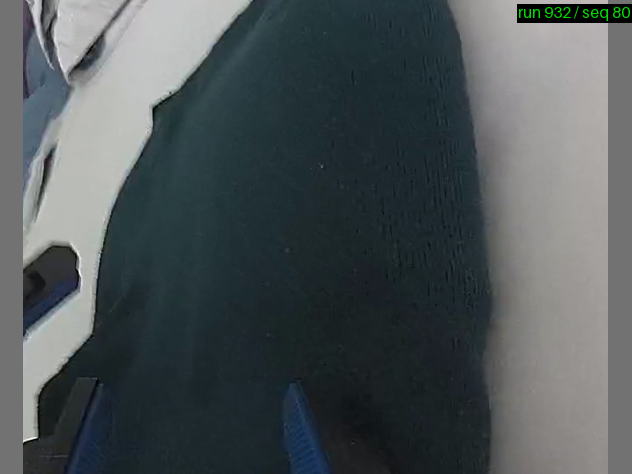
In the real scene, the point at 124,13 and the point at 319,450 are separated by 82.3cm, point to point.
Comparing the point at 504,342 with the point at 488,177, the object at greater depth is the point at 488,177.
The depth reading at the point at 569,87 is 15.3cm.
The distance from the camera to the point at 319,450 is 9.8cm.
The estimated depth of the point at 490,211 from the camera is 16.2cm.
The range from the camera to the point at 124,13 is 76.4cm.
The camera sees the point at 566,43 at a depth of 15.9cm.
